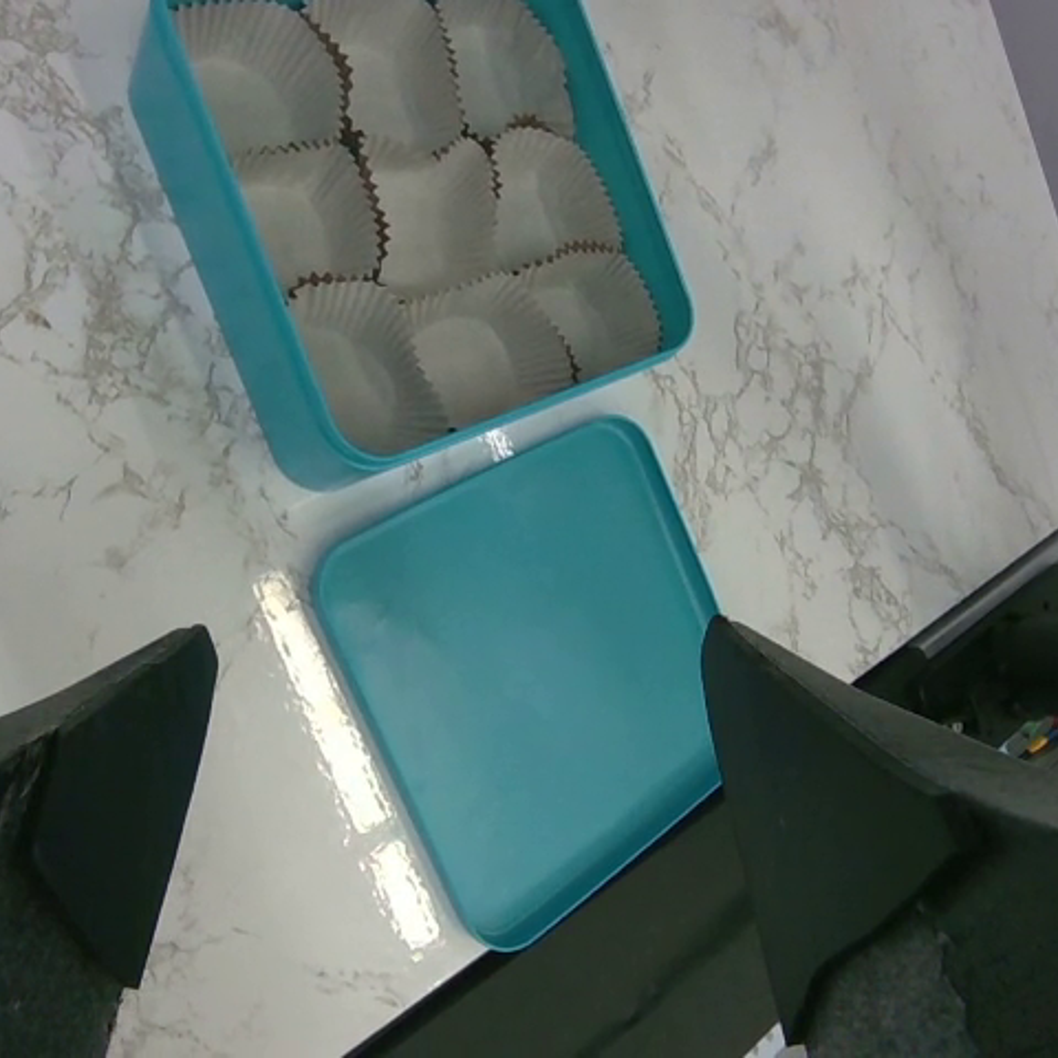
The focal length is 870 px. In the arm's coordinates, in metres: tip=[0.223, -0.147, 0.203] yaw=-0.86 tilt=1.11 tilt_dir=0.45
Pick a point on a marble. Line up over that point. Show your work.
Marble: at (12, 479)
Where the gripper would land: (217, 660)
Gap right in the image ≈ -0.073 m
Gap up in the image ≈ 0.060 m
Image right, in the arm's axes = (cos(yaw), sin(yaw)) = (cos(-0.86), sin(-0.86)) = (0.652, -0.758)
Image up, in the arm's axes = (-sin(yaw), cos(yaw)) = (0.758, 0.652)
Move = gap right × image right + gap up × image up = -0.073 × (0.652, -0.758) + 0.060 × (0.758, 0.652) = (-0.002, 0.094) m
Target = tip + move = (0.223, -0.147) + (-0.002, 0.094) = (0.221, -0.053) m
Distance to move = √((-0.002)² + 0.094²) = 0.094 m
Lined up to begin with (within 0.02 m)? 0.094 ≥ 0.02, so no
